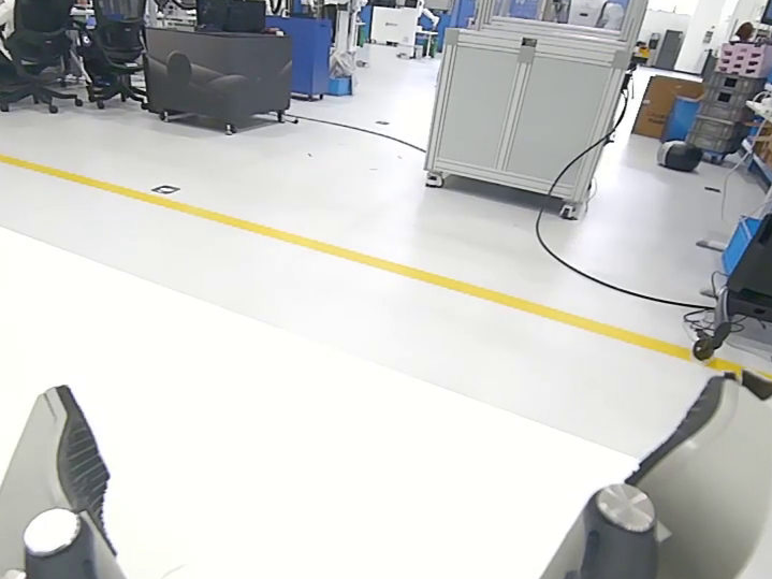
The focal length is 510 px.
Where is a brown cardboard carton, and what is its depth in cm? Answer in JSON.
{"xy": [657, 101], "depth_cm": 509.5}
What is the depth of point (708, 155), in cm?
492.7
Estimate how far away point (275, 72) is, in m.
3.565
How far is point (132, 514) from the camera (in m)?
0.395
